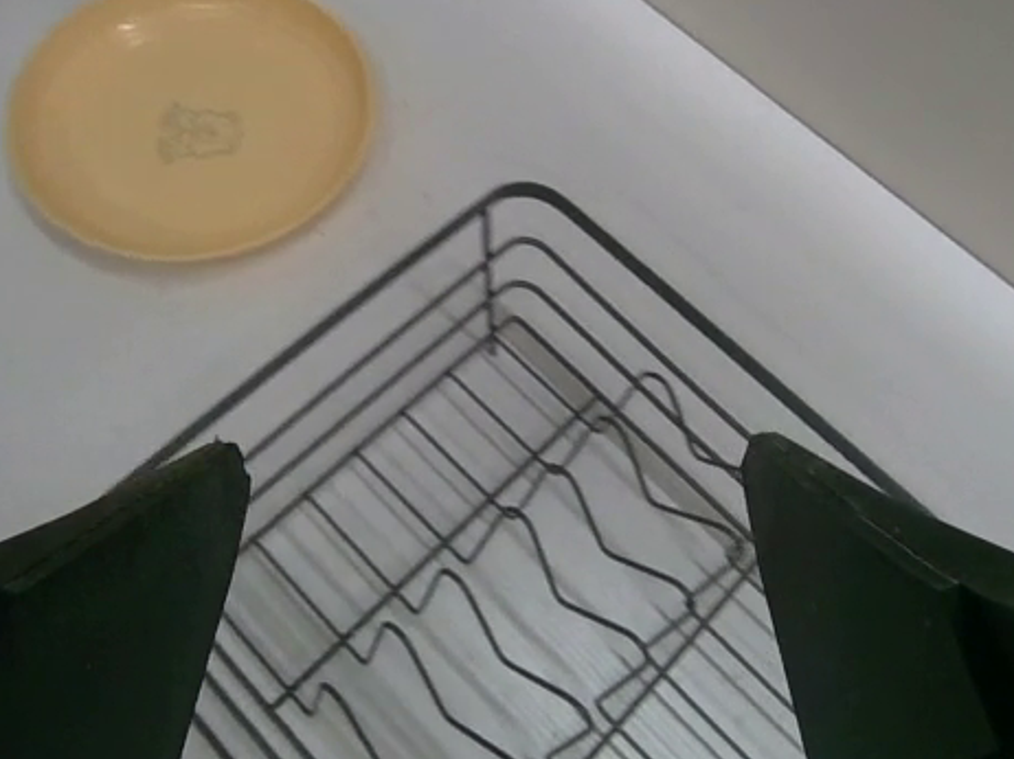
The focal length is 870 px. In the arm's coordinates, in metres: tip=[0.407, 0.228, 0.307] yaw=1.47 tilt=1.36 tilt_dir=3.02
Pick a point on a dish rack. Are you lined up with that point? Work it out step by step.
Dish rack: pixel (499, 650)
Where the gripper would land if lowered vertically: (450, 670)
Gap right in the picture: about 0.022 m
Gap up in the picture: about 0.009 m
Picture right, in the arm's axes = (cos(yaw), sin(yaw)) = (cos(1.47), sin(1.47)) = (0.101, 0.995)
Picture up, in the arm's axes = (-sin(yaw), cos(yaw)) = (-0.995, 0.101)
Move = gap right * picture right + gap up * picture up = 0.022 * (0.101, 0.995) + 0.009 * (-0.995, 0.101) = (-0.007, 0.023) m
New position = tip + move = (0.407, 0.228) + (-0.007, 0.023) = (0.400, 0.251) m
Distance to move = sqrt((-0.007)^2 + 0.023^2) = 0.024 m
Lined up (within 0.02 m)? 0.024 >= 0.02, so no
